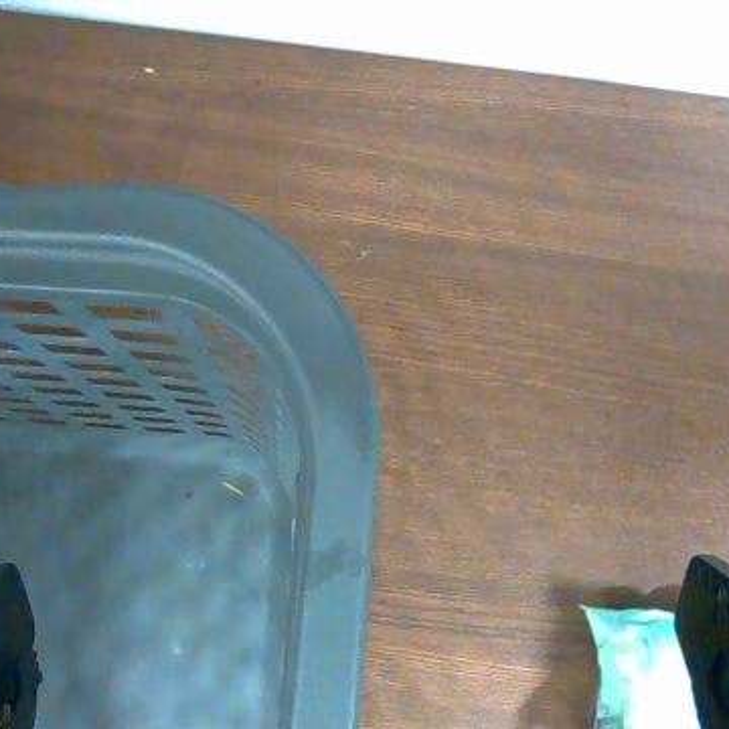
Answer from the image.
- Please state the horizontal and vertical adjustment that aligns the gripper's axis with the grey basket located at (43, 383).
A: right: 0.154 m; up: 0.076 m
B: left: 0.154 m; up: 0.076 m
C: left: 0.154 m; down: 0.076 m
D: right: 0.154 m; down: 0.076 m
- C
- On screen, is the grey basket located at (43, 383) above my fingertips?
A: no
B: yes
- B
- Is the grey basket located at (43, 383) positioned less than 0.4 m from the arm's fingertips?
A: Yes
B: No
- A
